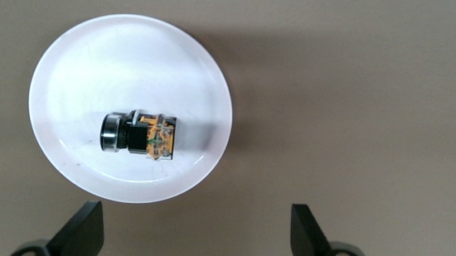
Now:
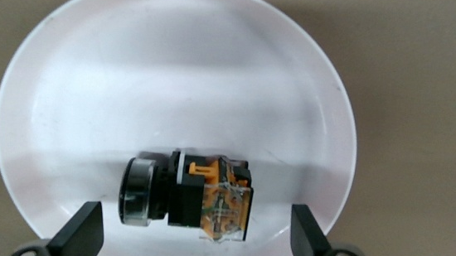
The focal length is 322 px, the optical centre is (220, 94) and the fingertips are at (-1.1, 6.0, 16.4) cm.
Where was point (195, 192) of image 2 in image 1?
[143, 130]
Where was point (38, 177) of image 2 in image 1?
[51, 127]
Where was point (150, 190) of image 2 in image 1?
[117, 130]
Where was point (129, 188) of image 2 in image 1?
[106, 129]
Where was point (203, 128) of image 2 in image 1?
[149, 98]
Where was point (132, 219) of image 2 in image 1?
[108, 147]
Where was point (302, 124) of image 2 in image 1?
[206, 97]
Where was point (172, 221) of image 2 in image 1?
[130, 148]
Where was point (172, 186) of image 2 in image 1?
[130, 127]
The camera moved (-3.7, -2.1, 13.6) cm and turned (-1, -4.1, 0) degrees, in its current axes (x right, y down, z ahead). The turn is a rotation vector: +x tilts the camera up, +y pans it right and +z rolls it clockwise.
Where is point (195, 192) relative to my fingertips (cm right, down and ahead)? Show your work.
Same point in image 1: (143, 130)
Lens distortion: small
Without the rotation = (143, 130) rotated by (1, 4.1, 0) degrees = (167, 124)
Parallax in y = 124 − 192 = -68 px
Pixels from centre = 124 − 94 = 30 px
Depth = (focal length × move down − pixels from centre × move ahead) / parallax = (322 × (-2.1) − 30 × 13.6) / (-68) = (-676.2 − 408) / (-68) = -1084.2 / (-68) = 15.9 cm
Right of the camera = (x − centre x) × depth / focal length = (195 − 220) × 15.9 / 322 = -1.2 cm
Down from the camera = (y − centre y) × depth / focal length = (192 − 94) × 15.9 / 322 = 4.8 cm
From the fingertips = (right, down, depth) − fingertips = (-1.2, 4.8, 15.9) − (-1.1, 6.0, 16.4) = (-0.1, -1.2, -0.5) cm
Would closing now pinch that exact spot? maybe
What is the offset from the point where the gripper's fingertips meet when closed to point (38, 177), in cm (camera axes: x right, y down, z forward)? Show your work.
Same point in image 1: (51, 127)
Lens distortion: small
Without the rotation = (51, 127) rotated by (1, 4.1, 0) degrees = (80, 120)
Parallax in y = 120 − 177 = -57 px
Pixels from centre = 120 − 94 = 26 px
Depth = (focal length × move down − pixels from centre × move ahead) / parallax = (322 × (-2.1) − 26 × 13.6) / (-57) = (-676.2 − 353.6) / (-57) = -1029.8 / (-57) = 18.1 cm
Right of the camera ≈ -10.4 cm
Down from the camera ≈ 4.7 cm
From the fingertips = (right, down, depth) − fingertips = (-10.4, 4.7, 18.1) − (-1.1, 6.0, 16.4) = (-9.3, -1.3, 1.7) cm
Would closing now pinch that exact spot? no
